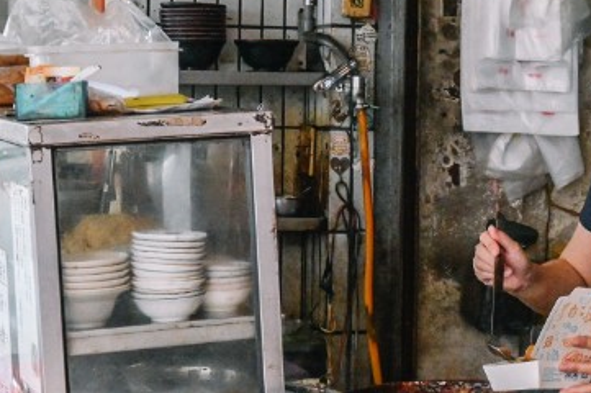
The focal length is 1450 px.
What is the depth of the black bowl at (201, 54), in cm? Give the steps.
Edges: (178, 46), (224, 45)
True span ≈ 14.7 cm
Span in pixels = sqrt((224 - 178)^2 + (46 - 45)^2) = 46 px
Depth = focal length * true span / span in pixels = 1450 * 14.7 / 46 = 463.4 cm
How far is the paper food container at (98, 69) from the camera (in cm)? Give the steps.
Edges: (30, 66), (179, 62)
True span ≈ 30.1 cm
Span in pixels = sqrt((179 - 30)^2 + (66 - 62)^2) = 149 px
Depth = focal length * true span / span in pixels = 1450 * 30.1 / 149 = 292.9 cm
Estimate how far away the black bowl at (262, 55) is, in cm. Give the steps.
Edges: (234, 43), (298, 44)
True span ≈ 20.4 cm
Span in pixels = sqrt((298 - 234)^2 + (44 - 43)^2) = 64 px
Depth = focal length * true span / span in pixels = 1450 * 20.4 / 64 = 462.2 cm
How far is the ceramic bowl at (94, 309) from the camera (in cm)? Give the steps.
Edges: (65, 299), (120, 296)
True span ≈ 9.4 cm
Span in pixels = sqrt((120 - 65)^2 + (299 - 296)^2) = 55 px
Depth = focal length * true span / span in pixels = 1450 * 9.4 / 55 = 247.8 cm
